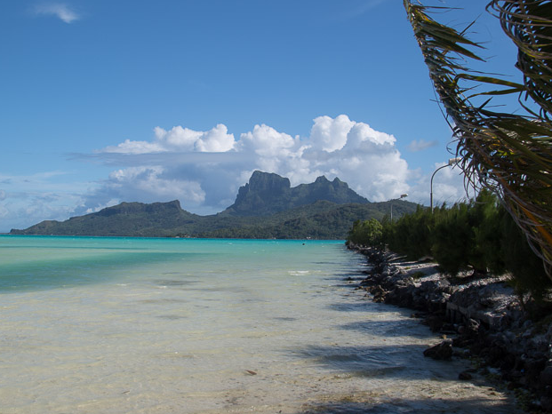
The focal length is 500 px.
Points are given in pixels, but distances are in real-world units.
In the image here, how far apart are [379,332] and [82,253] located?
218ft

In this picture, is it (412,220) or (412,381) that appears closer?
(412,381)

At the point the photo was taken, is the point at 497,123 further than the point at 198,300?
No

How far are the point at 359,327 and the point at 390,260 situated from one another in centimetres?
3230

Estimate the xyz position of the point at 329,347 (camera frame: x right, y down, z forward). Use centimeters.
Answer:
(130, 346, 1222)

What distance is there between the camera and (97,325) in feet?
47.9

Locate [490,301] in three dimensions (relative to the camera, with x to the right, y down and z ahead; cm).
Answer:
(634, 282, 1499)

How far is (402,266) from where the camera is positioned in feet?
118

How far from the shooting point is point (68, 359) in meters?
10.5

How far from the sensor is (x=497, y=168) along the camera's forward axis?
13.4 feet

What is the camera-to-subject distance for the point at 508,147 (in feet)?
13.4

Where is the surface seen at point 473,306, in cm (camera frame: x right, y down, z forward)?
(591, 301, 1515)

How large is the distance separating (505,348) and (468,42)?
29.7 ft

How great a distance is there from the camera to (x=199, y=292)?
78.9 feet

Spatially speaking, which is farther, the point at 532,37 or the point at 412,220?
the point at 412,220

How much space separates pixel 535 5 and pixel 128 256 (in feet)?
220

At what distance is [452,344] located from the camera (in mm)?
12636

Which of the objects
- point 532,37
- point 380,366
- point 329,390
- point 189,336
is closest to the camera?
point 532,37

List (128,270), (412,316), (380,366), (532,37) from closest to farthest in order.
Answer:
1. (532,37)
2. (380,366)
3. (412,316)
4. (128,270)

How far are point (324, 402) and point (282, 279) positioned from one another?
24.5 metres

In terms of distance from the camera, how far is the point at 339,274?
124 feet

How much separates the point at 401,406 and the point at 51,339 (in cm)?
903

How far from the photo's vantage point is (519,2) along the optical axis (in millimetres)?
3202
